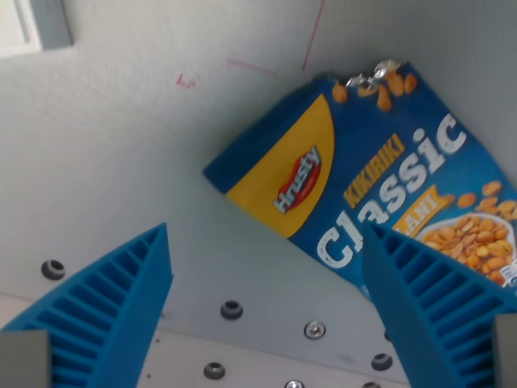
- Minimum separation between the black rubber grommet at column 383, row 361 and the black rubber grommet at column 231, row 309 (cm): 12
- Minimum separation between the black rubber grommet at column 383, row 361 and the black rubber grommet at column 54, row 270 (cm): 26
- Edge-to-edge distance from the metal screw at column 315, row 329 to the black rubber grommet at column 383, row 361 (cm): 5
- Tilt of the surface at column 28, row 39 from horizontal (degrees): 20
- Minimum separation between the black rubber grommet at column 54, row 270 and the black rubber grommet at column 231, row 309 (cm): 12
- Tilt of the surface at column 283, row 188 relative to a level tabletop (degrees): 3
